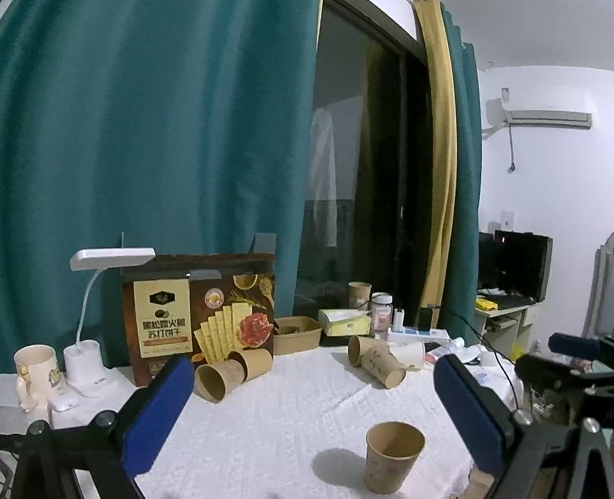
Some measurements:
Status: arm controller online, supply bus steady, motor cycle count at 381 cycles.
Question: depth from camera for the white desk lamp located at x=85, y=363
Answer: 0.402 m

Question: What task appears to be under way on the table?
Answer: Picking up paper cups

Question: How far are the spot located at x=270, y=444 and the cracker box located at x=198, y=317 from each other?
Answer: 0.288 m

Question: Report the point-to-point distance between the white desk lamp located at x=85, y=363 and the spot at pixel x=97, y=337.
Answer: 0.114 m

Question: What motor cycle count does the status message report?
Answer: The status message reports a motor cycle count of 381 cycles.

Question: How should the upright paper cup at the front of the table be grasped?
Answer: It should be gripped gently around its sides so that the thin paper wall is not crushed.

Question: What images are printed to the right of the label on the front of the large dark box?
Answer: The front of the box shows pictures of yellow crackers and a piece of reddish meat.

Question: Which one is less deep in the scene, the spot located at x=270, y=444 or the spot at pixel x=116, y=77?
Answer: the spot located at x=270, y=444

